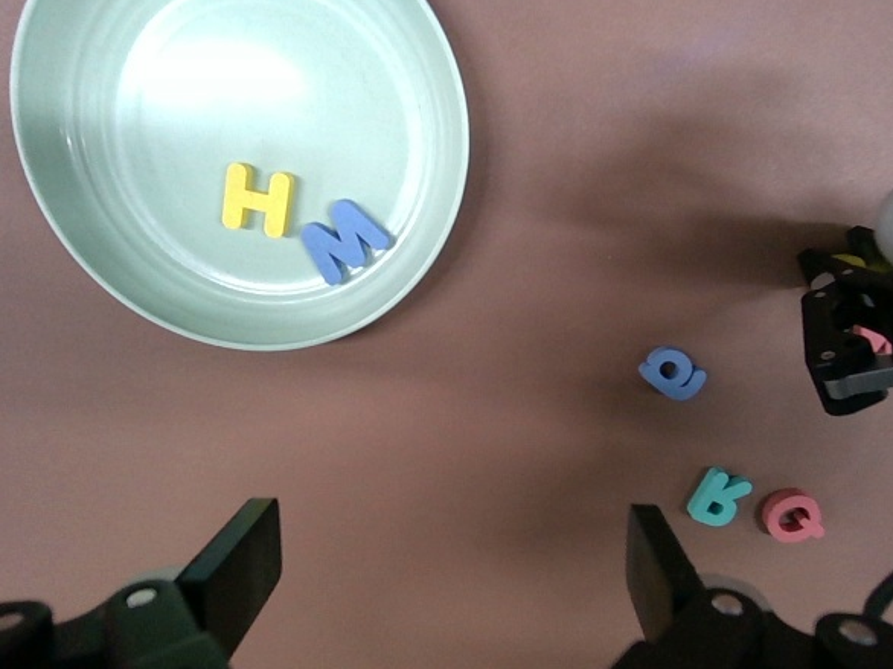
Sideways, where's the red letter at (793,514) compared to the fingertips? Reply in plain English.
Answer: Maybe 19.2 cm to the right.
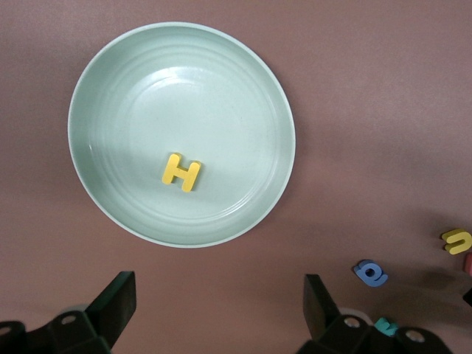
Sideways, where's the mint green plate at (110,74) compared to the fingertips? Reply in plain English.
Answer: Maybe 10.0 cm to the left.
